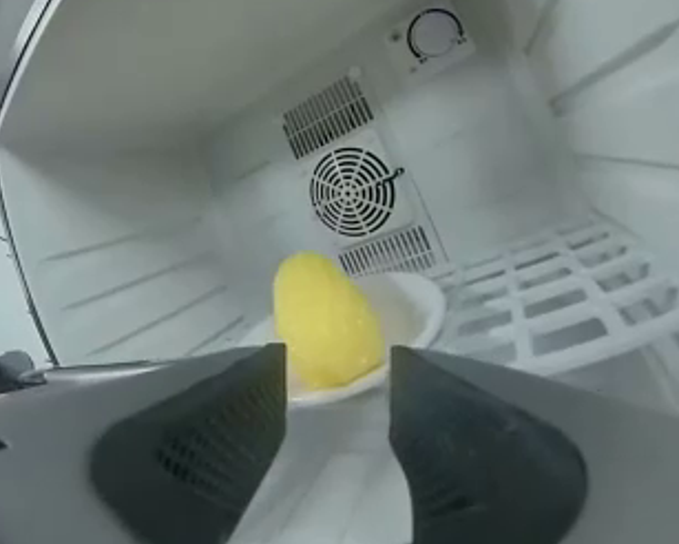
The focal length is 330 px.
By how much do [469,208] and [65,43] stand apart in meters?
0.307

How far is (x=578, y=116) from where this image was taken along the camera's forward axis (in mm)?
146

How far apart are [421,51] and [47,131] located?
0.309 m

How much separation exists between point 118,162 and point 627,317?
382 millimetres

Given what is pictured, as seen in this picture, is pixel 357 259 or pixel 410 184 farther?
pixel 357 259

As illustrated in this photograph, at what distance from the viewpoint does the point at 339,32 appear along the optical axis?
0.232 meters

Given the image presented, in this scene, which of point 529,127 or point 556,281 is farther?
point 529,127

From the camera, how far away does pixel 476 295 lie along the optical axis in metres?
0.188

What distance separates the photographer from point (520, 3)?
13.0cm

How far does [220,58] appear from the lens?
0.697 feet

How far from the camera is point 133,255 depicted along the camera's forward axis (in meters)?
0.281

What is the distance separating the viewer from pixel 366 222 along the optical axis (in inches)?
11.48

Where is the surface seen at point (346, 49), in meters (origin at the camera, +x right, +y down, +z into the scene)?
(0.006, -0.191, 0.246)

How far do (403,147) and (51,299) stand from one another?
0.307m

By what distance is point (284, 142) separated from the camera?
0.305m

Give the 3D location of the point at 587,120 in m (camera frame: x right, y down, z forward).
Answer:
(0.131, -0.072, 0.138)

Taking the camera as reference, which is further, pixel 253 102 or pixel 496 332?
pixel 253 102

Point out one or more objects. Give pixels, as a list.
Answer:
- wire shelf (565,279)
- white plate (405,310)
